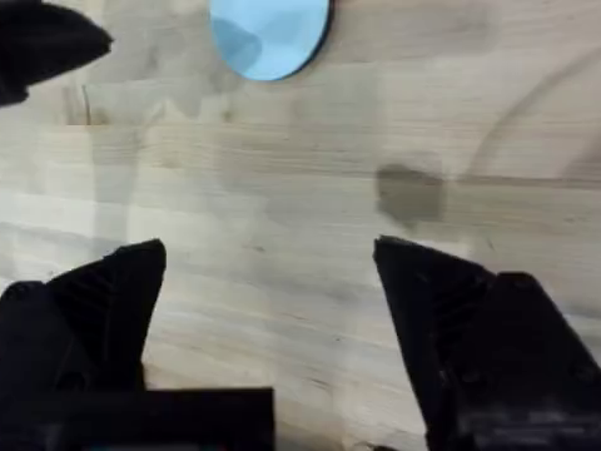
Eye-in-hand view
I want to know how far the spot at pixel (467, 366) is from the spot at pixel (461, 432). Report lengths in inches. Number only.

0.9

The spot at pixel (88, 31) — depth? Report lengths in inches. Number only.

10.4

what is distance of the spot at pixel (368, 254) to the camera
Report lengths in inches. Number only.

15.4

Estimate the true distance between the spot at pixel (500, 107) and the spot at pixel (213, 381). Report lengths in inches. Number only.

15.4

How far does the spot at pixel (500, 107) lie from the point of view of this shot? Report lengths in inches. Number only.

12.8

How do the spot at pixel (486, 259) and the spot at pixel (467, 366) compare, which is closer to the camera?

spot at pixel (467, 366)

